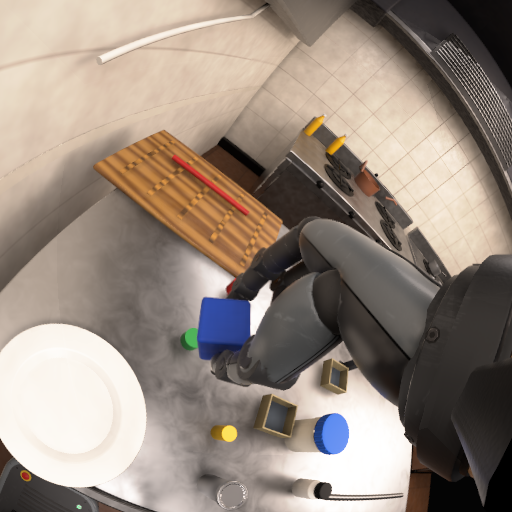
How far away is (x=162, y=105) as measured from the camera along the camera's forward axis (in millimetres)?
971

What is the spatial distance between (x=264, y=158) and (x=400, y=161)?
1622 mm

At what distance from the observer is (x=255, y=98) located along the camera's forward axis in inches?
96.61

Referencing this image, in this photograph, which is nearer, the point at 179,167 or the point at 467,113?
the point at 179,167

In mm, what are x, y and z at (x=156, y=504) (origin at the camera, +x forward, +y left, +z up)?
(278, 183, -456)

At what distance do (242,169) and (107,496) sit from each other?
3.019m

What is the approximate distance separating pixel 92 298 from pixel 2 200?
1.399 ft

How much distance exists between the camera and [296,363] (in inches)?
3.60

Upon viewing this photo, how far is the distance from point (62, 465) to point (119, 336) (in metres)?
0.284

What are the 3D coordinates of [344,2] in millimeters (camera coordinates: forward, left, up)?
(1031, -605, 1733)

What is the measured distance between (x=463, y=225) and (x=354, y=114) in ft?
6.840

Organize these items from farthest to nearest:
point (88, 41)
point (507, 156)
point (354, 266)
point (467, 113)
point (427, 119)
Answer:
point (427, 119), point (467, 113), point (507, 156), point (88, 41), point (354, 266)

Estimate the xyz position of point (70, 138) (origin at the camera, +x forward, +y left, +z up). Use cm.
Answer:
(57.3, 56.9, 36.0)

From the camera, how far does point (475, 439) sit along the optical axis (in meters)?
0.012

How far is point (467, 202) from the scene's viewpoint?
2.399 meters

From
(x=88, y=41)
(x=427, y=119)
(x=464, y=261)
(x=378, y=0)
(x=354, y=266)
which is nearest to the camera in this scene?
(x=354, y=266)

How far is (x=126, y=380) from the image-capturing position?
1.262ft

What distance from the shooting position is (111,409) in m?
0.345

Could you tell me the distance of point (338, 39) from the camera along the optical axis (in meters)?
1.798

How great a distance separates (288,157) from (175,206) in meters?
1.158

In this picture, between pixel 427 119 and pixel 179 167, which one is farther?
pixel 427 119

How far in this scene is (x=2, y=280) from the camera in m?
0.585

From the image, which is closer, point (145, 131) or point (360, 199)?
point (145, 131)
